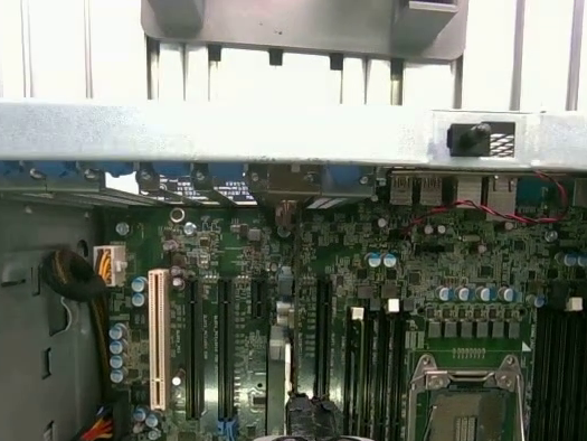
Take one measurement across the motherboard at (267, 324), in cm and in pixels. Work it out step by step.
Actual span: about 27.4 cm
Edge pixels: (111, 323), (536, 328)
Apparent span = sqrt((536 - 111)^2 + (328 - 323)^2) = 425 px
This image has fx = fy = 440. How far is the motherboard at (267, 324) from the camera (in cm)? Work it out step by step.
Depth = focal length * actual span / apparent span = 440 * 27.4 / 425 = 28.4 cm
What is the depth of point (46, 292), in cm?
21.9
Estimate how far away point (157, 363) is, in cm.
26.8
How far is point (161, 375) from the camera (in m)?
0.266
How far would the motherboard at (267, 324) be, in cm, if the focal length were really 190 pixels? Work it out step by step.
Depth = focal length * actual span / apparent span = 190 * 27.4 / 425 = 12.2 cm
